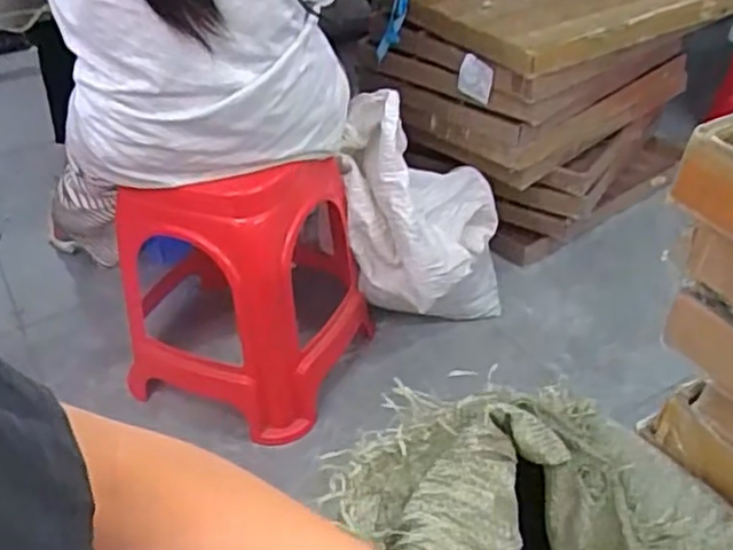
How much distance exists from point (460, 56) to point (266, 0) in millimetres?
582

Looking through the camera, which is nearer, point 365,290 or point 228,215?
point 228,215

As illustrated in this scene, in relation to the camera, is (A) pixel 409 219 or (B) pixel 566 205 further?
(B) pixel 566 205

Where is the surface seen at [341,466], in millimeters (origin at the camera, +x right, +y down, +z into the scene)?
(-16, 124, 487)

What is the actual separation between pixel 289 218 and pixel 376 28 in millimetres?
650

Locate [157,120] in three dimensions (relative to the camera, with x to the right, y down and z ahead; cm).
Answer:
(-26.4, -19.4, 95.3)

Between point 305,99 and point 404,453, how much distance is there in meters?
0.640

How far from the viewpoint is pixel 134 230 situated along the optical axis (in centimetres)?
117.9

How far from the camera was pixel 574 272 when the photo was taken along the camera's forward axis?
167.7 centimetres

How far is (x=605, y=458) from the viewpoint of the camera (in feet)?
1.714

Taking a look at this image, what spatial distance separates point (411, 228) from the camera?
4.142ft

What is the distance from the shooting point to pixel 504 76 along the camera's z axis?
1.345m

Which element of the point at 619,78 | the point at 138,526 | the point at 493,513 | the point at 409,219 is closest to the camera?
the point at 138,526

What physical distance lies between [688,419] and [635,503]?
8.2cm

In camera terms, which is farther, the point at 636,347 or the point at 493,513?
the point at 636,347

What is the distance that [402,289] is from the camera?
4.417 ft

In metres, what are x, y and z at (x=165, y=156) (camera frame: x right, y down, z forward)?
(-0.269, -0.159, 1.011)

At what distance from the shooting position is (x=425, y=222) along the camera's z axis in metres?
1.345

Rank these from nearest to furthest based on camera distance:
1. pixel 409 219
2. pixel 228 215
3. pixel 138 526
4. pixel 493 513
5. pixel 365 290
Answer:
pixel 138 526, pixel 493 513, pixel 228 215, pixel 409 219, pixel 365 290

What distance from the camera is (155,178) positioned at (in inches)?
41.60

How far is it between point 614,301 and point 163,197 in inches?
34.98

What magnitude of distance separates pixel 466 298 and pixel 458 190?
0.708 feet

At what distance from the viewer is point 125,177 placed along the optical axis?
1.066 metres
